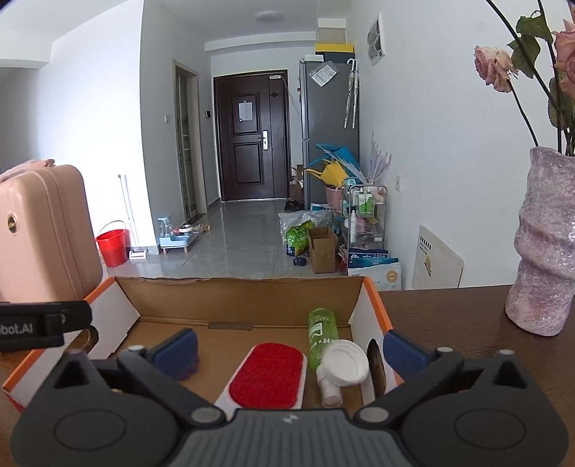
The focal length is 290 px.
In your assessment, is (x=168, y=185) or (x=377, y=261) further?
(x=168, y=185)

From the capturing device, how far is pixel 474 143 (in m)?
0.750

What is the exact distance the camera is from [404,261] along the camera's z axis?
4.834ft

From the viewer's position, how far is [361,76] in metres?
2.313

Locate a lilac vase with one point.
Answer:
[555,248]

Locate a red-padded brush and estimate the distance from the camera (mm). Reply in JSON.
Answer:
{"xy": [268, 374], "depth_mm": 193}

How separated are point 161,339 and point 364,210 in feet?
5.036

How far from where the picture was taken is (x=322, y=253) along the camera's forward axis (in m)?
2.080

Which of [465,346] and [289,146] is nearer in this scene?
[465,346]

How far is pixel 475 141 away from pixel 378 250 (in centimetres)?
111.8

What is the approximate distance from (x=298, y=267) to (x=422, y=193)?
4.066ft

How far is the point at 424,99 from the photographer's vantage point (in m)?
1.091

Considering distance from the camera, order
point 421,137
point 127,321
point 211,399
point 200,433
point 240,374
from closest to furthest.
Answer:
point 200,433
point 240,374
point 211,399
point 127,321
point 421,137

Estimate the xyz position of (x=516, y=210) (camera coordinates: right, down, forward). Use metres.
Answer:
(0.594, -0.079, 0.568)

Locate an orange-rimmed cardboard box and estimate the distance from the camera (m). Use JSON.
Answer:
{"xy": [375, 294], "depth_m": 0.268}

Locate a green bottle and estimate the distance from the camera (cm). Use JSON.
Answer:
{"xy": [323, 332], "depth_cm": 27.7}

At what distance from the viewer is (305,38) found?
138.67 inches

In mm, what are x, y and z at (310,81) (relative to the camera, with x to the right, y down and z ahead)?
(213, -1485, 2495)

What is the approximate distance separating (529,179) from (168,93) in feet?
10.898

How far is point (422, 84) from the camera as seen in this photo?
108.8 centimetres

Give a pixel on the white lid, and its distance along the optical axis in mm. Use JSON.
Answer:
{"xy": [346, 363], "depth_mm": 223}

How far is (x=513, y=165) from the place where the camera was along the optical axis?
1.856ft
